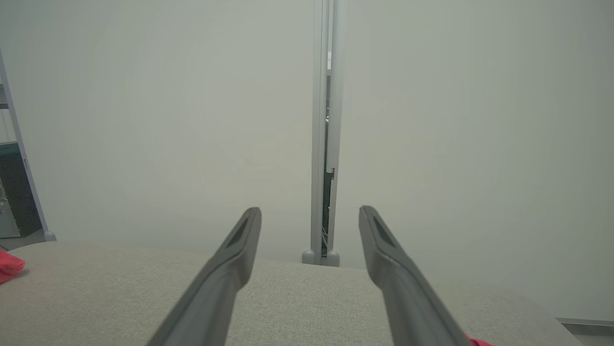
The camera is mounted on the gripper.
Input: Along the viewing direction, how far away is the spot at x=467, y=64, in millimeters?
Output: 587 mm
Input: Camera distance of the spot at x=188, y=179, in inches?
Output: 28.8 in
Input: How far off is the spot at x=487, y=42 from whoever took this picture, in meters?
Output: 0.572 m
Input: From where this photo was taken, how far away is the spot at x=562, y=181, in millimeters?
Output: 598 mm
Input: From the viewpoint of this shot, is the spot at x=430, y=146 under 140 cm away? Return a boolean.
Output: True
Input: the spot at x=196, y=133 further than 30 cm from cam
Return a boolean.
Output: True
